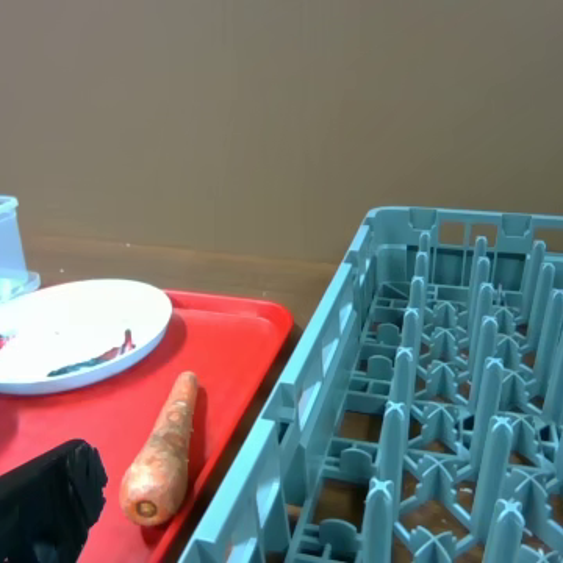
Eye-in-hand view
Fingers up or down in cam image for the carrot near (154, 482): Down.
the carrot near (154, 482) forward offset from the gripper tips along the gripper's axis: 140 mm.
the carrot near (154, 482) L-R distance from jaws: Left: 106 mm.
